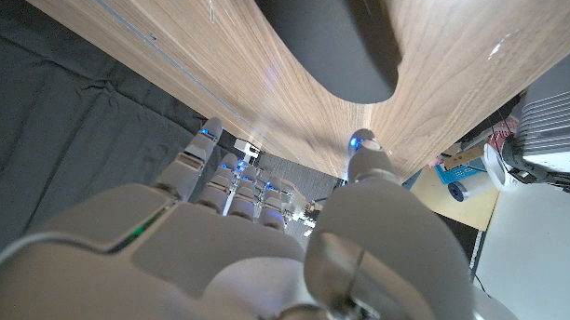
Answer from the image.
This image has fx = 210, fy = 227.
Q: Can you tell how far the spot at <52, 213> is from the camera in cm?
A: 59.7 centimetres
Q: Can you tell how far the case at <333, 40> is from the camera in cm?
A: 14.9 centimetres
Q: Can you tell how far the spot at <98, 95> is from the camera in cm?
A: 57.9 centimetres
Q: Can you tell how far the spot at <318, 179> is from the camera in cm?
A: 157.7 centimetres
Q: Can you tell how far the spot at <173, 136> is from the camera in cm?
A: 83.4 centimetres
